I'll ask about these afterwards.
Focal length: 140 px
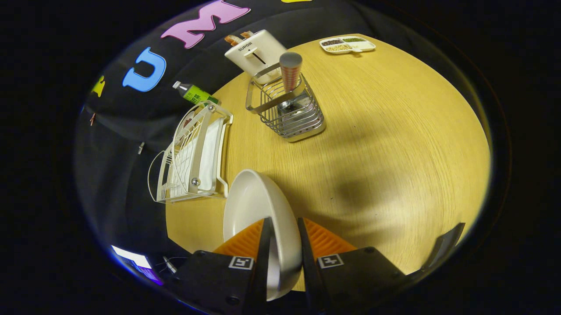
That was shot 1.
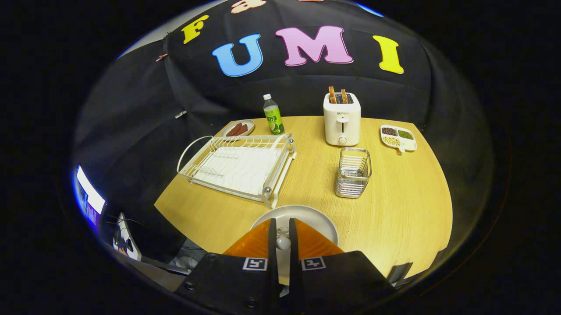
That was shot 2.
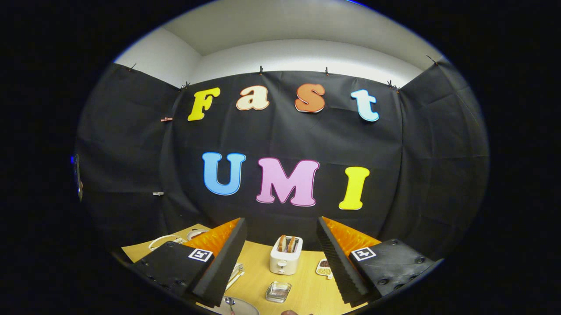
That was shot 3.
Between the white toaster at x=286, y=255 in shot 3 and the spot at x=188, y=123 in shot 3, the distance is 1199 mm.
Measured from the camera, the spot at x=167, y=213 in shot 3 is 840 mm away.
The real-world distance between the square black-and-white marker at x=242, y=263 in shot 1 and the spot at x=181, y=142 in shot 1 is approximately 656 mm.
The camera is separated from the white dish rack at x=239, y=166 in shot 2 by 490 mm.
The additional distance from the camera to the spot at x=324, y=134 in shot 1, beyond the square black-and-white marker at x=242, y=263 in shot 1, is 142 mm.
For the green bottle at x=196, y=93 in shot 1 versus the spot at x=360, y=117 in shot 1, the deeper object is the green bottle at x=196, y=93 in shot 1.
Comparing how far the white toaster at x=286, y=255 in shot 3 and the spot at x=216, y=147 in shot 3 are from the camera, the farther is the spot at x=216, y=147 in shot 3.
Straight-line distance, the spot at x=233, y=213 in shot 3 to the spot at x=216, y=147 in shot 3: 518 mm.
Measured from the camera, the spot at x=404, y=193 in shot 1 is 121 mm away.
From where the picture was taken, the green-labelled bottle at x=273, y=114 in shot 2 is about 540 mm away.
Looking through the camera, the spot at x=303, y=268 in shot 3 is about 515 mm away.
